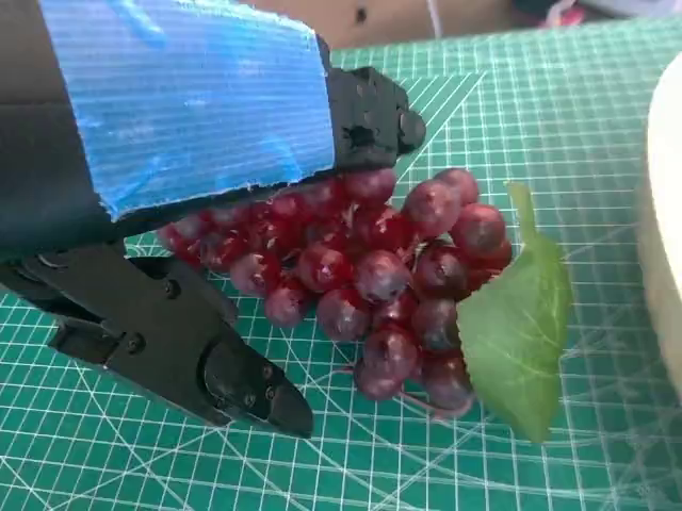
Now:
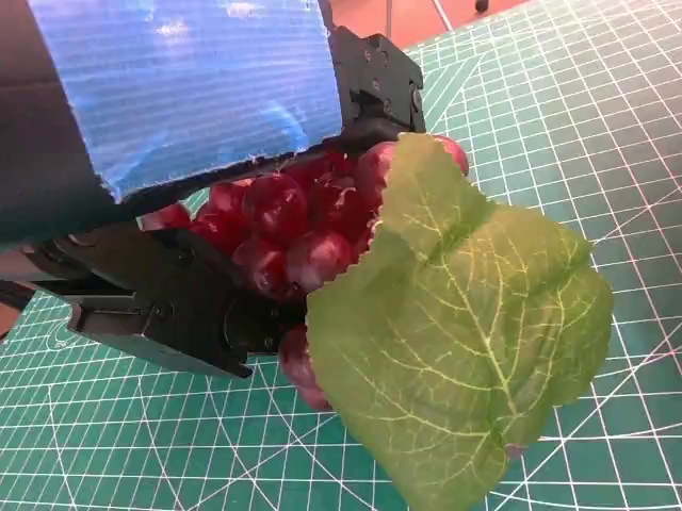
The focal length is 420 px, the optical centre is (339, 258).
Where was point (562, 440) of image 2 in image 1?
hidden
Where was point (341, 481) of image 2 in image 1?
[355, 418]
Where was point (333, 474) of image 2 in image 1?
[348, 412]
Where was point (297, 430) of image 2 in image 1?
[317, 378]
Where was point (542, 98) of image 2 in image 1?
[528, 131]
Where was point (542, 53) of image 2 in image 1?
[532, 88]
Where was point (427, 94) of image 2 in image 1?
[432, 99]
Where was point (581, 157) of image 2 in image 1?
[551, 192]
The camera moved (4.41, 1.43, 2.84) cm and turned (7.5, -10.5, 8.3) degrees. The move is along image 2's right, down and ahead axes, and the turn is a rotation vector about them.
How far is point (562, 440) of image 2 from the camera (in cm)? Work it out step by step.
Match in image 1: hidden, so can't triangulate
Depth by eye ≈ 10.3 cm
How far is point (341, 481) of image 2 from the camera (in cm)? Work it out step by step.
Match in image 1: (355, 418)
Lens distortion: small
Corrected for the turn = (355, 418) rotated by (-7.5, 10.5, -8.3) degrees = (467, 480)
Disparity in x = 467 − 341 = 126 px
Pixels from centre = 467 − 339 = 128 px
Depth = (focal length × move right − pixels from centre × move ahead) / disparity = (420 × 4.41 − 128 × 2.84) / 126 = (1852.2 − 363.52) / 126 = 1488.68 / 126 = 11.8 cm
